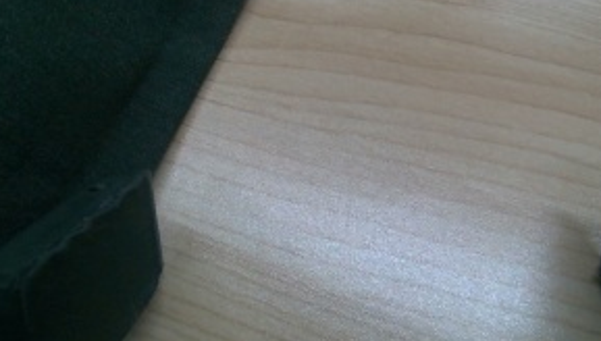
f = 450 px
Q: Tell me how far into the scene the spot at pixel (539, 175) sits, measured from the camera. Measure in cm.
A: 10.1
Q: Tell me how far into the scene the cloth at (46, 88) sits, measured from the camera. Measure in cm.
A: 10.5
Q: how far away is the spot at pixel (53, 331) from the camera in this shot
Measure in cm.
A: 6.1
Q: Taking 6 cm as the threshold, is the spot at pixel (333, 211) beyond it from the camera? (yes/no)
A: Yes
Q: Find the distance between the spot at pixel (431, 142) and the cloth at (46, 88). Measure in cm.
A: 8.9
